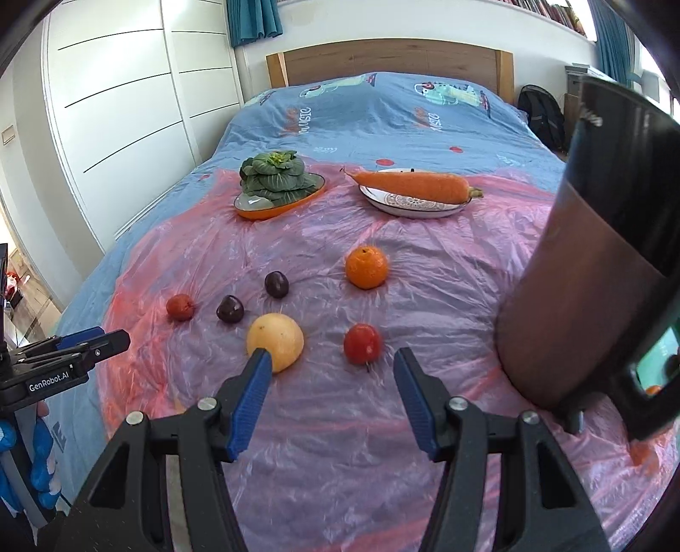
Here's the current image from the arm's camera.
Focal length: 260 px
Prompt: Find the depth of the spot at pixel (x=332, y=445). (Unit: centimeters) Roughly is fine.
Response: It's roughly 16cm from the lens.

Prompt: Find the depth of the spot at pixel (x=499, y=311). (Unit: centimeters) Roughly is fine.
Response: It's roughly 22cm from the lens.

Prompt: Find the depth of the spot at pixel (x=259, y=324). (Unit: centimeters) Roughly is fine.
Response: It's roughly 21cm from the lens.

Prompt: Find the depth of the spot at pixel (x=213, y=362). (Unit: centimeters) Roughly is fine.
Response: It's roughly 22cm from the lens.

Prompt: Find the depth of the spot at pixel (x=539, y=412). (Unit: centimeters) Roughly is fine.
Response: It's roughly 14cm from the lens.

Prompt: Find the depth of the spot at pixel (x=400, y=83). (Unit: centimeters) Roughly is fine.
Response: It's roughly 86cm from the lens.

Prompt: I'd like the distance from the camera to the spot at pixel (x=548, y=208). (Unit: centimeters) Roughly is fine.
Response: Looks like 33cm.

